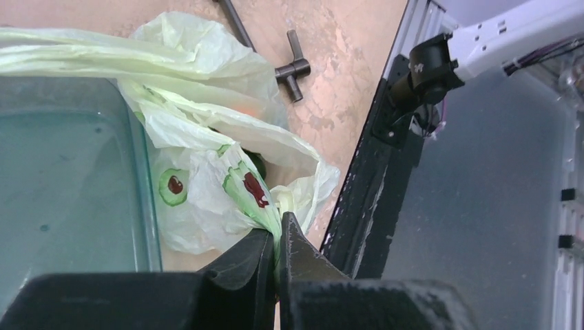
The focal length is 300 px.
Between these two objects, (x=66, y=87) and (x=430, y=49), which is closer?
(x=66, y=87)

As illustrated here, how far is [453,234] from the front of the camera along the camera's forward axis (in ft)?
1.78

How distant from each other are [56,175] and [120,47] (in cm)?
23.2

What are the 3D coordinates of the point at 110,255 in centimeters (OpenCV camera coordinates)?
(-23.2, 11.0, 36.6)

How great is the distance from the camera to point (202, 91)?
28.7cm

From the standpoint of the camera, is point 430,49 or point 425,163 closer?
point 430,49

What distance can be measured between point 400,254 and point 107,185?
1.487 ft

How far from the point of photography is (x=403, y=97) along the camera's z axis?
0.53m

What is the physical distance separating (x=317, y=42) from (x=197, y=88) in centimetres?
33.8

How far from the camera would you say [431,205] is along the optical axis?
542 mm

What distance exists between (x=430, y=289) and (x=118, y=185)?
433 millimetres

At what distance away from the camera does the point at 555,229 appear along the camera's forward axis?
63.9 cm

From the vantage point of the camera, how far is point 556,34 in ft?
1.17

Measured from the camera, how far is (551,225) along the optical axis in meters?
0.64

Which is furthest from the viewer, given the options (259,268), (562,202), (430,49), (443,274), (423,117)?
(562,202)

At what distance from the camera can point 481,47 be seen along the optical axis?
0.40 meters

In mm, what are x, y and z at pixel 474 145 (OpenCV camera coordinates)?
(372, -47, 616)

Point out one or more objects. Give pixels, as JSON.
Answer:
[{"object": "bag", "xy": [206, 199]}]
